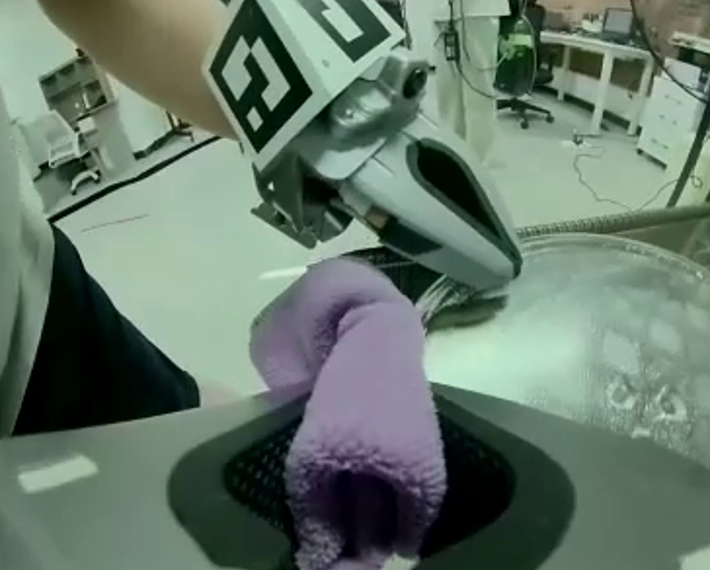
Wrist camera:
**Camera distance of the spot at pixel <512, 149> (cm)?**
171.6 cm.

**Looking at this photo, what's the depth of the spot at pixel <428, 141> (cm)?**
15.7 cm.

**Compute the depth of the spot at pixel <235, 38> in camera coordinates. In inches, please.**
3.8 in.

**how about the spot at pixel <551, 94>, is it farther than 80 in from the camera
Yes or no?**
Yes.

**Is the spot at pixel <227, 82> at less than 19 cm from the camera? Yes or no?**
Yes.

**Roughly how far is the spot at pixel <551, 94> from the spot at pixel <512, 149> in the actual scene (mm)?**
1924 mm.

